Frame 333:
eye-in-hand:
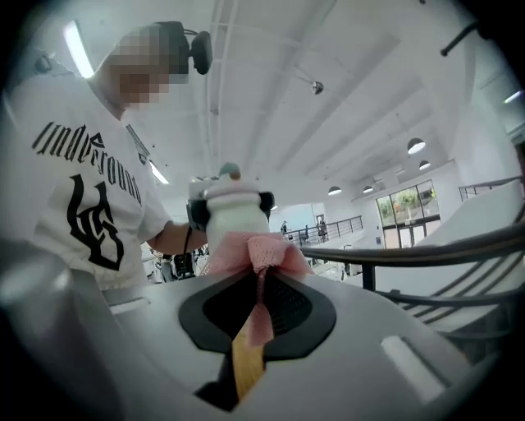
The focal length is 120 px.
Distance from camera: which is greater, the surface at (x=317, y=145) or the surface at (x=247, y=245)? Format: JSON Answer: {"value": "surface at (x=317, y=145)"}
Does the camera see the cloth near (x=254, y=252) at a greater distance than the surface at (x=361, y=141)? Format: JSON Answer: {"value": false}
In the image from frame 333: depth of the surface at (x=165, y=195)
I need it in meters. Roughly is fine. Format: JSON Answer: {"value_m": 4.6}
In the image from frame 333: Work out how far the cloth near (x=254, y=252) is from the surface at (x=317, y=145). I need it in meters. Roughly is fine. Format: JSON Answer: {"value_m": 4.5}
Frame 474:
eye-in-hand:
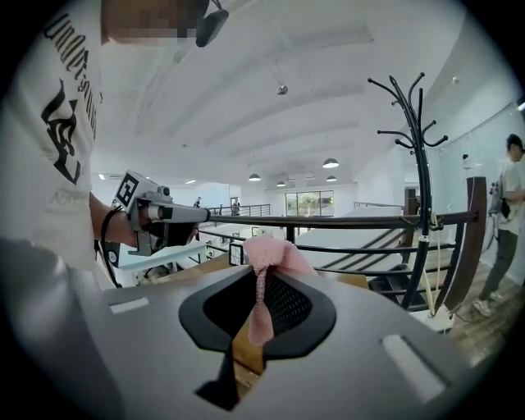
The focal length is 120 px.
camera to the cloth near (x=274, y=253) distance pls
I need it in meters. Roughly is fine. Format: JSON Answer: {"value_m": 0.1}
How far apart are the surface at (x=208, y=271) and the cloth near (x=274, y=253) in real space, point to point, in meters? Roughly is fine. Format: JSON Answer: {"value_m": 0.8}
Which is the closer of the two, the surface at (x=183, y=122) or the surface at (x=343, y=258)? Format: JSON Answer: {"value": "surface at (x=343, y=258)"}
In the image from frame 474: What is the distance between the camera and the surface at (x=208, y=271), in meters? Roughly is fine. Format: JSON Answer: {"value_m": 0.7}
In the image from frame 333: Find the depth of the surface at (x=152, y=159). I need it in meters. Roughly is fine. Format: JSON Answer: {"value_m": 2.9}
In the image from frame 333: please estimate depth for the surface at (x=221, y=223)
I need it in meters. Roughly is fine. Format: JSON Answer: {"value_m": 0.1}
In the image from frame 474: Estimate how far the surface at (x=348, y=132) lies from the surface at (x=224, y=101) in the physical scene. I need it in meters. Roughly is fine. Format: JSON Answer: {"value_m": 4.1}
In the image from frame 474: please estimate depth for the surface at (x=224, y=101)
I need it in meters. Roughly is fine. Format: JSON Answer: {"value_m": 2.5}
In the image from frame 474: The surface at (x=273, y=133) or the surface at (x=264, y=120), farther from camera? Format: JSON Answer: {"value": "surface at (x=273, y=133)"}
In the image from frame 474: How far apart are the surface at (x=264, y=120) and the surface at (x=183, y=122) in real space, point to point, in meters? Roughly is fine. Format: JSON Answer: {"value_m": 2.4}
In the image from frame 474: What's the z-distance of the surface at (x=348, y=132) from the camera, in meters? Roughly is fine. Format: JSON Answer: {"value_m": 3.5}
